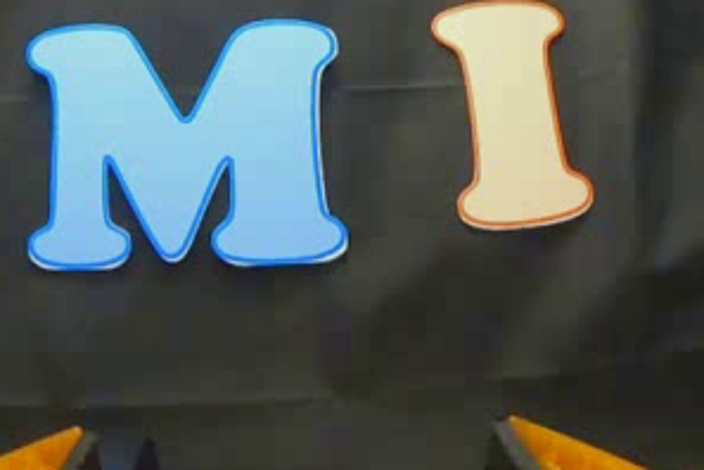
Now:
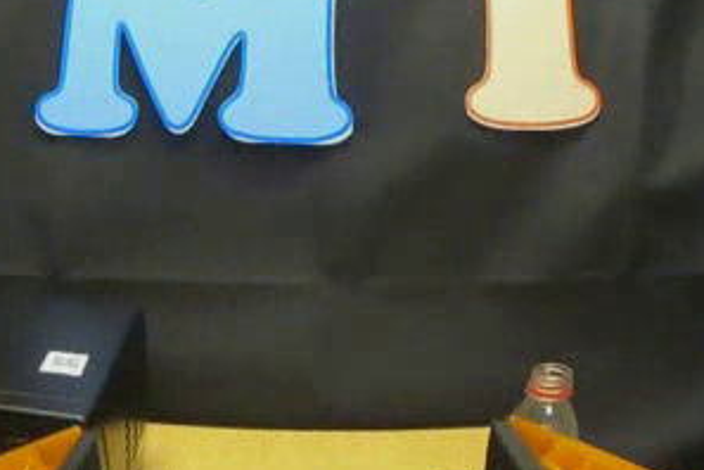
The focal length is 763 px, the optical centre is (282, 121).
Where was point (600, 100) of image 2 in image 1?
[592, 190]
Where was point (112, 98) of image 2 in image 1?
[104, 231]
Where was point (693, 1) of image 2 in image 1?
[674, 77]
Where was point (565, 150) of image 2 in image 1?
[562, 243]
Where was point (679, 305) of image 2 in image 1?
[692, 380]
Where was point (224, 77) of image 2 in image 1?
[214, 203]
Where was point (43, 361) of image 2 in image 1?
out of view
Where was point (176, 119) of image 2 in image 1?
[170, 248]
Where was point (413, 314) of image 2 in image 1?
[427, 419]
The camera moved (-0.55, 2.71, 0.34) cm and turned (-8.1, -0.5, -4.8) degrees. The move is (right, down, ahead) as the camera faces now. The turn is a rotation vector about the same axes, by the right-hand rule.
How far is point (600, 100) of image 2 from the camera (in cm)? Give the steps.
In image 1: (592, 190)
Lens distortion: too large to triangulate
Depth ≈ 81.7 cm
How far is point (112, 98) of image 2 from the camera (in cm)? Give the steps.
In image 1: (104, 231)
Lens distortion: too large to triangulate
Depth ≈ 78.7 cm
